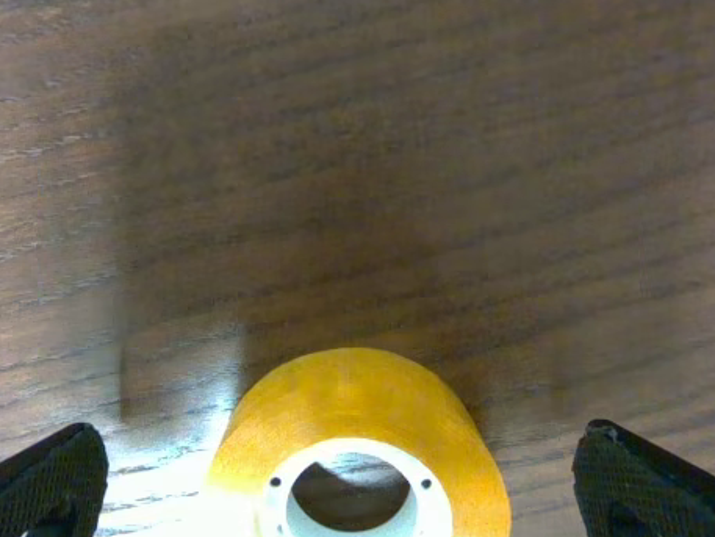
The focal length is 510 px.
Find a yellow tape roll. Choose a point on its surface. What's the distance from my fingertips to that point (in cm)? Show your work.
Where the fingertips would meet: at (332, 463), depth: about 9.5 cm
Yellow tape roll: at (349, 401), depth: about 8.7 cm
Ahead = object depth - fingertip depth = 8.7 - 9.5 = -0.8 cm
Right of the fingertips: about 0.3 cm
Down from the fingertips: about -1.3 cm
Total distance = sqrt(ahead^2 + right^2 + down^2) = sqrt((-0.8)^2 + 0.3^2 + (-1.3)^2) = 1.6 cm
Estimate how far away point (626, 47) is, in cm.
9.1
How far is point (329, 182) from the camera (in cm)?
9.7
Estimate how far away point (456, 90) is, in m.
0.093
